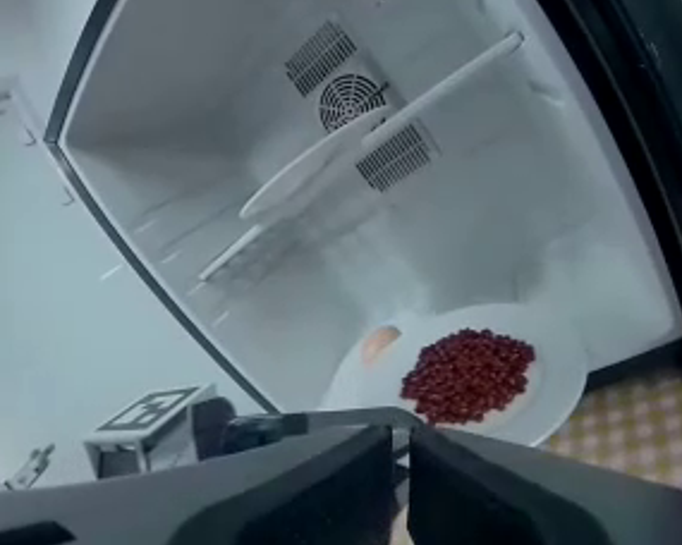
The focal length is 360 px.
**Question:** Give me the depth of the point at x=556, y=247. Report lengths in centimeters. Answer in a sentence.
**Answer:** In camera coordinates, the point at x=556, y=247 has a depth of 35.0cm.

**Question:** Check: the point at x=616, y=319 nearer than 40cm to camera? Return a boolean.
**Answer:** True

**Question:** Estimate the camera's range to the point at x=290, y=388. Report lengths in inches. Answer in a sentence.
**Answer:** The point at x=290, y=388 has a depth from the camera of 16.0in.

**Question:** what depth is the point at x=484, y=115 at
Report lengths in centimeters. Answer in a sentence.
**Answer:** Looking through the camera, the point at x=484, y=115 is about 34.5cm away.

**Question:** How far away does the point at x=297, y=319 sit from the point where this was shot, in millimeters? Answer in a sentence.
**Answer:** Relative to the camera, the point at x=297, y=319 sits at a depth of 453mm.

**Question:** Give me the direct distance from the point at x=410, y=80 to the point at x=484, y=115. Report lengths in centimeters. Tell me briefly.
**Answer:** Straight-line distance, the point at x=410, y=80 to the point at x=484, y=115: 8.9cm.

